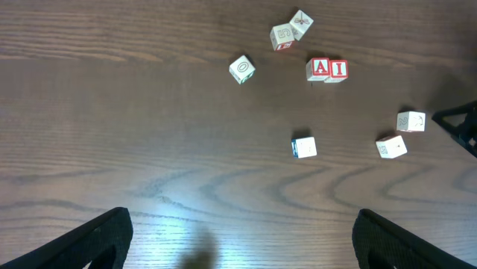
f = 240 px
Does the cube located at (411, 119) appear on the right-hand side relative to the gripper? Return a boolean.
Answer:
True
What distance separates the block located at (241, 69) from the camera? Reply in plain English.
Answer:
15.2 inches or so.
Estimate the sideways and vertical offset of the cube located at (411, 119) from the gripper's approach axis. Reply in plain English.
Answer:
Move the gripper 11.3 inches to the right and 3.2 inches down.
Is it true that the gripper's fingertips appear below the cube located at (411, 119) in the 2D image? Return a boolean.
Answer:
True.
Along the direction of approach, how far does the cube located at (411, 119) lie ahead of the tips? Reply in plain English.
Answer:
Around 12.0 inches to go.
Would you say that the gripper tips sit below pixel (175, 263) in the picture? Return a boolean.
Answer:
False.
